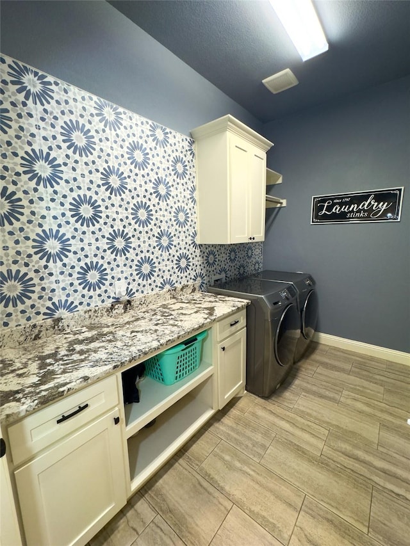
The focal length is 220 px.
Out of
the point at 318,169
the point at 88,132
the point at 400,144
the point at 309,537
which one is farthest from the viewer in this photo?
the point at 318,169

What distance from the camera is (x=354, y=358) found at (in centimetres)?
246

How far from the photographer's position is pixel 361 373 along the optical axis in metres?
2.21

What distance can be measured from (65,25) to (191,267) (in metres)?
1.66

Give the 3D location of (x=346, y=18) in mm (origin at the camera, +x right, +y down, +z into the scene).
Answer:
(919, -1655, 1455)

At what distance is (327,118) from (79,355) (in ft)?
10.4

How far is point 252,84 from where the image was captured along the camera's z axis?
2.09 m

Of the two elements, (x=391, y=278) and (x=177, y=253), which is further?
(x=391, y=278)

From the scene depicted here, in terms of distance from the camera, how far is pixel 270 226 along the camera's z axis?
3.05 m

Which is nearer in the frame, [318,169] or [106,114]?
[106,114]

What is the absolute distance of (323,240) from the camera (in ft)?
8.71

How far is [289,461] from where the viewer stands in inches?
54.6

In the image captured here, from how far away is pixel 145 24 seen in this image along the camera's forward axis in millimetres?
1460

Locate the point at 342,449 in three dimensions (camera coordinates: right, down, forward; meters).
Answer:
(0.89, 1.15, 1.46)

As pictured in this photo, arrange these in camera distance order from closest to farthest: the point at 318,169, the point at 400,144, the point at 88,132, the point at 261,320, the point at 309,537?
the point at 309,537
the point at 88,132
the point at 261,320
the point at 400,144
the point at 318,169

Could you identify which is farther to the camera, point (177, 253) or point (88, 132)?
point (177, 253)

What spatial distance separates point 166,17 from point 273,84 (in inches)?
42.8

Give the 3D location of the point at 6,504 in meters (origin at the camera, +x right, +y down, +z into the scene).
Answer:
(-0.57, 0.66, 0.64)

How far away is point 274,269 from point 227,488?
2.38 meters

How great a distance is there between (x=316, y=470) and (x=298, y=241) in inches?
88.2

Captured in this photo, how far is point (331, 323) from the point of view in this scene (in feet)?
8.92

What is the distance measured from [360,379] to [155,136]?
9.11 feet

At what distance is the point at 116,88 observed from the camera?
1422 millimetres
